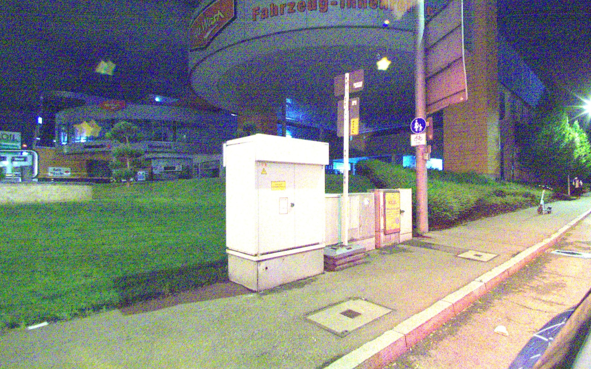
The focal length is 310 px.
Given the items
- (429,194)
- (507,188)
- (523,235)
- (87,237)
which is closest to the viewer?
(87,237)

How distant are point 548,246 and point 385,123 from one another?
4923cm

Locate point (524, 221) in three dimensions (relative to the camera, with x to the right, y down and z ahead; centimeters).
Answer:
(760, 119, 1053)

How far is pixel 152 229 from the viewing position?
576 cm

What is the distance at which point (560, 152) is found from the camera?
2805 centimetres

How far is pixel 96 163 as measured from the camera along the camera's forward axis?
56975 mm

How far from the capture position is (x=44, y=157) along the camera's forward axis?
51870mm

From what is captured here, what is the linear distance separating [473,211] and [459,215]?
65.0 inches

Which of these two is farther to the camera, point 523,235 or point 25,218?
point 523,235

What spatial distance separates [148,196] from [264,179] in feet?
20.3

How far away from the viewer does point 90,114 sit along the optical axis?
47.4m

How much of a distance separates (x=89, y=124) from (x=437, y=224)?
5882 centimetres

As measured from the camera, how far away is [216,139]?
5281 centimetres

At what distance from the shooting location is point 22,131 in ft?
164

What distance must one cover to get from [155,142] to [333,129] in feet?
101

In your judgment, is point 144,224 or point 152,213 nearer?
point 144,224

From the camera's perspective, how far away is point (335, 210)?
216 inches

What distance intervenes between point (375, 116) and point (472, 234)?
1691 inches

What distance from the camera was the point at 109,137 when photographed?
11.9 metres

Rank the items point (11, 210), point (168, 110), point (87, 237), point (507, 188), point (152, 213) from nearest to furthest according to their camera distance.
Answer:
point (87, 237), point (11, 210), point (152, 213), point (507, 188), point (168, 110)

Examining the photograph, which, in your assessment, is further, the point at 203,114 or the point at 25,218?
the point at 203,114

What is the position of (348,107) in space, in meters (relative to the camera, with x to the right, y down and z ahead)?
(0.89, -1.25, 5.27)

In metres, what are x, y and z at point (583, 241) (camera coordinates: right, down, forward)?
(7.14, 1.36, 7.91)
